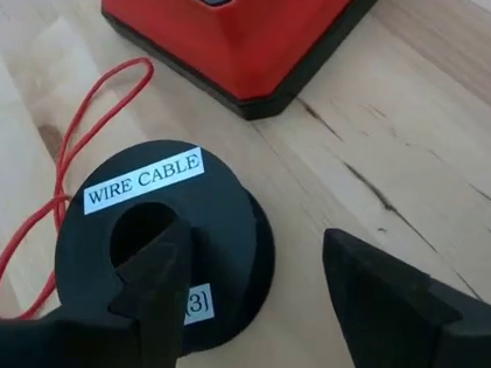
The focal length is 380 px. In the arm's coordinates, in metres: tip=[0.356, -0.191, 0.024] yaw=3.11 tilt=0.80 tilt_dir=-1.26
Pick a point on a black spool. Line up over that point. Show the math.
Black spool: pixel (205, 199)
Spot straight below the gripper: (261, 240)
Error right in the picture ≈ -0.015 m
Error up in the picture ≈ 0.012 m
Picture right, in the arm's axes = (cos(yaw), sin(yaw)) = (cos(3.11), sin(3.11)) = (-1.000, 0.032)
Picture up, in the arm's axes = (-sin(yaw), cos(yaw)) = (-0.032, -1.000)
Move = error right * picture right + error up * picture up = -0.015 * (-1.000, 0.032) + 0.012 * (-0.032, -1.000) = (0.015, -0.012) m
New position = tip + move = (0.356, -0.191) + (0.015, -0.012) = (0.371, -0.203) m
Distance to move = sqrt(0.015^2 + (-0.012)^2) = 0.019 m
Lined up before moving (within 0.02 m)? 0.019 < 0.02, so yes
